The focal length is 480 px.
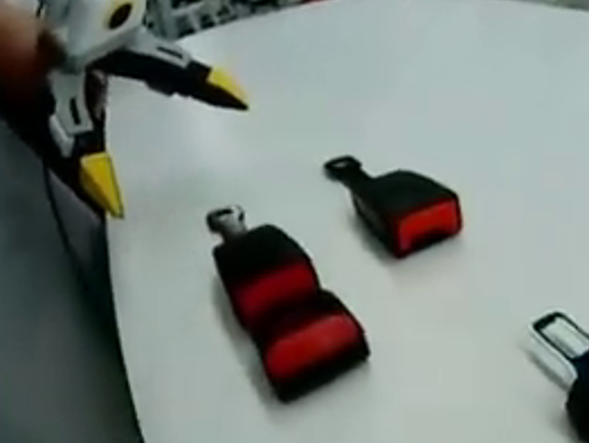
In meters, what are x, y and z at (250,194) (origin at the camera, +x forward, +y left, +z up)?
(0.420, 0.039, 0.024)

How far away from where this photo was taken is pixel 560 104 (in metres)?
0.478

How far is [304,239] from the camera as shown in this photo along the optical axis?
1.113 ft

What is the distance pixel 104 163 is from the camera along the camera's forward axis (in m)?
0.366

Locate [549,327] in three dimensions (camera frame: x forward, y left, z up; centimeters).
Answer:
(21.4, -12.9, -5.4)

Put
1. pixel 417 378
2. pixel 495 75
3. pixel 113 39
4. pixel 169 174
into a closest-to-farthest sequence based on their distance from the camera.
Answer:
1. pixel 417 378
2. pixel 113 39
3. pixel 169 174
4. pixel 495 75

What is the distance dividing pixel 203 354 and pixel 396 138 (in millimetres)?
292

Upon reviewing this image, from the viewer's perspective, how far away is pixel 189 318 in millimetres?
297

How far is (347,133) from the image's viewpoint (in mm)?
492

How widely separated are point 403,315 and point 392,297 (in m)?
0.017

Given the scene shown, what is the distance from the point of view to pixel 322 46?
3.104ft

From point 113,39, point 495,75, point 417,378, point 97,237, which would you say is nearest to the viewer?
point 417,378

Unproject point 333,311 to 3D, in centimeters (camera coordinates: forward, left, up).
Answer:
(22.6, -1.8, -4.3)

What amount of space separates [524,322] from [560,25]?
975 mm

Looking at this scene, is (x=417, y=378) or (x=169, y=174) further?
(x=169, y=174)

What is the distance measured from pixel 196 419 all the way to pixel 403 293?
137mm

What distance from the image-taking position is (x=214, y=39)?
4.565 feet

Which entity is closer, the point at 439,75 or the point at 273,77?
the point at 439,75

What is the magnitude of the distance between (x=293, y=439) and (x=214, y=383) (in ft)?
0.197

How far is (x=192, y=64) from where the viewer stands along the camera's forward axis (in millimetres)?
396

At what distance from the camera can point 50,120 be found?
13.67 inches

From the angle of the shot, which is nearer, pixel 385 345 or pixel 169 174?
pixel 385 345

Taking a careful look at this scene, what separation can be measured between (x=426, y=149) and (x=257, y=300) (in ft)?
0.817
